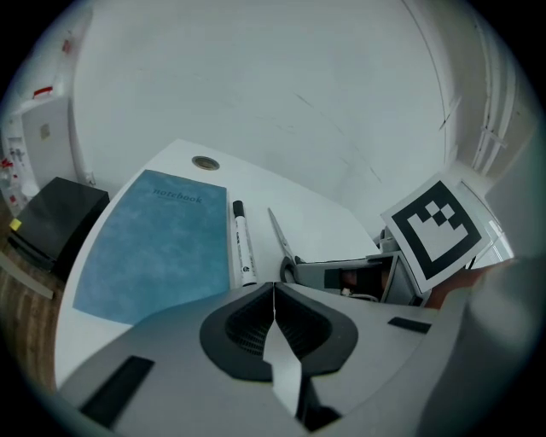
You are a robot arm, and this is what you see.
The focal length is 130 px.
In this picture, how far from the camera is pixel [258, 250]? 18.5 cm
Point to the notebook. [158, 242]
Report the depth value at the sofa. not visible
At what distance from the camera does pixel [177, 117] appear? 37.0 cm
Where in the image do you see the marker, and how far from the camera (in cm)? [242, 242], 17.5 cm
